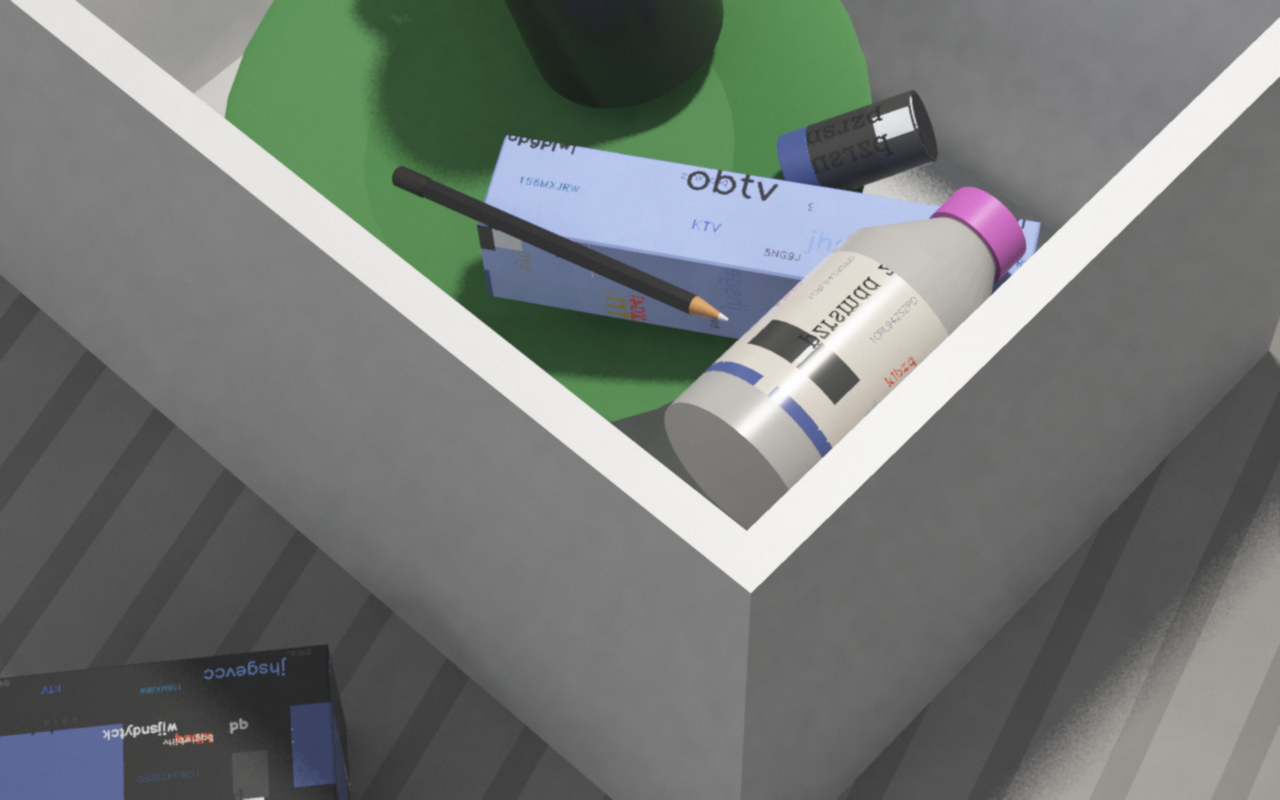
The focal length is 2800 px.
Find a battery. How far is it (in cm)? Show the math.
Location: (860, 145)
Endpoints: (783, 173), (930, 123)
Apparent size = √((930 - 783)² + (173 - 123)²) = 155 px
Real size ≈ 5.3 cm
Distance = focal length × real size / apparent size = 2800 × 5.3 / 155 = 95.7 cm
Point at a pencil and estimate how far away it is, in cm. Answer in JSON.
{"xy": [553, 243], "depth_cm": 91.7}
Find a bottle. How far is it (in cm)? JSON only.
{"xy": [837, 349], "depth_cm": 84.7}
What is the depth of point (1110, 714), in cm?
97.2
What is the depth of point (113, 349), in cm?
103.2
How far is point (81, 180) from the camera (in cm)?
92.9
